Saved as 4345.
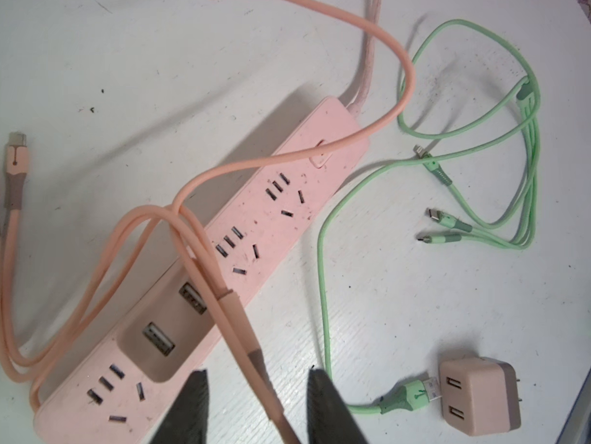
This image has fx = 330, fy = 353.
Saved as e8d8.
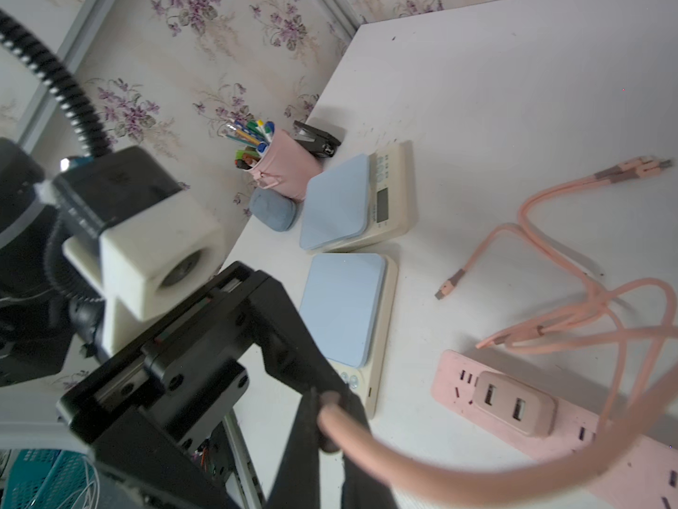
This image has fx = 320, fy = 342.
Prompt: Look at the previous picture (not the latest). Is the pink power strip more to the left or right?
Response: Left.

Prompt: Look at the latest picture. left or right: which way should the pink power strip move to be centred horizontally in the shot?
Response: Left.

